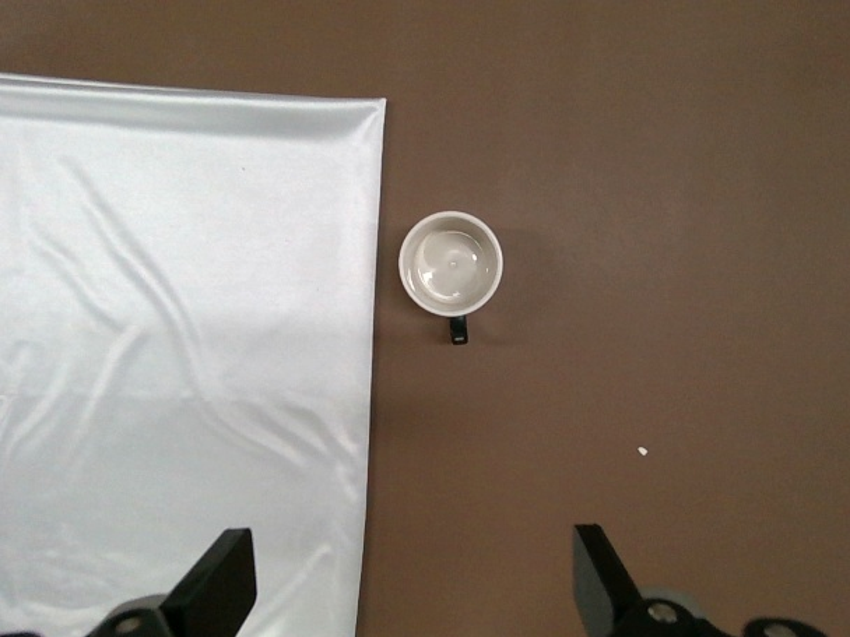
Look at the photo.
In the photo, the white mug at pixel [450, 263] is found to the right of the gripper.
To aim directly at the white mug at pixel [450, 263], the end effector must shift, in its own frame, up.
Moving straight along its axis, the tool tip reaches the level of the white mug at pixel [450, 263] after 42.5 centimetres.
